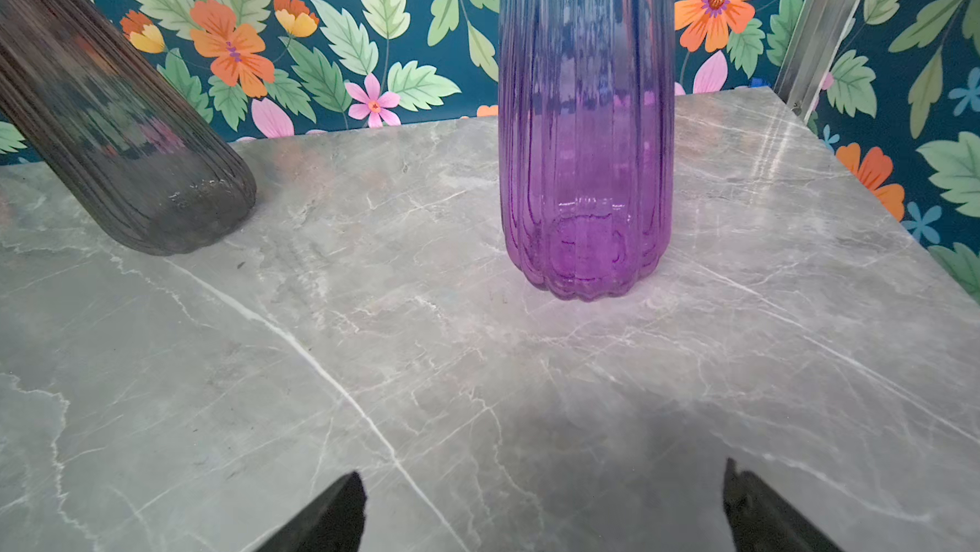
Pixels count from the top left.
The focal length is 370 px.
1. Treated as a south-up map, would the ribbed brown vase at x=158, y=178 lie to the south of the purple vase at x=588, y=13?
no
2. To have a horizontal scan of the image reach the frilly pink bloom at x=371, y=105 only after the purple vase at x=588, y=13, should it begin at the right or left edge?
right
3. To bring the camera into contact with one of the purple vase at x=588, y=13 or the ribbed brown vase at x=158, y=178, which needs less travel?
the purple vase
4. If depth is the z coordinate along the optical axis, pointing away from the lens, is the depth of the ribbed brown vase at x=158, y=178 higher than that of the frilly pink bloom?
no
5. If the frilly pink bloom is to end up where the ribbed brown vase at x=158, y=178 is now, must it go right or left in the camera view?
left
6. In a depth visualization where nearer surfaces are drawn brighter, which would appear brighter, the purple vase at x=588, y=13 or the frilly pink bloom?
the purple vase
